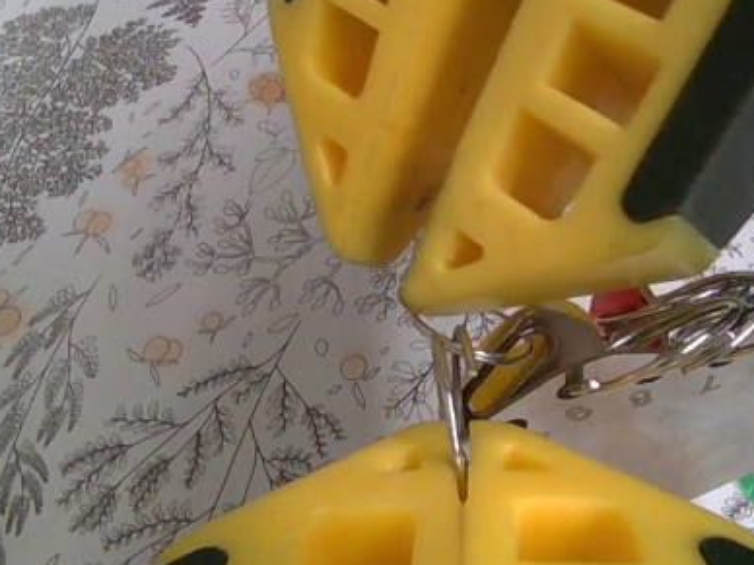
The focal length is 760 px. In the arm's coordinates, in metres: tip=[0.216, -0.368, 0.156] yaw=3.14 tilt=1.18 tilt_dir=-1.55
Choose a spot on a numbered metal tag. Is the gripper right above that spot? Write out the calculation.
Numbered metal tag: at (733, 422)
Where the gripper would land: below the image
Offset right in the image ≈ 0.042 m
Offset up in the image ≈ 0.015 m
Image right, in the arm's axes = (cos(yaw), sin(yaw)) = (cos(3.14), sin(3.14)) = (-1.000, 0.002)
Image up, in the arm's axes = (-sin(yaw), cos(yaw)) = (-0.002, -1.000)
Move = offset right * image right + offset up * image up = 0.042 * (-1.000, 0.002) + 0.015 * (-0.002, -1.000) = (-0.042, -0.015) m
Target = tip + move = (0.216, -0.368) + (-0.042, -0.015) = (0.174, -0.383) m
Distance to move = sqrt((-0.042)^2 + (-0.015)^2) = 0.045 m
Lined up (within 0.02 m)? 0.045 >= 0.02, so no
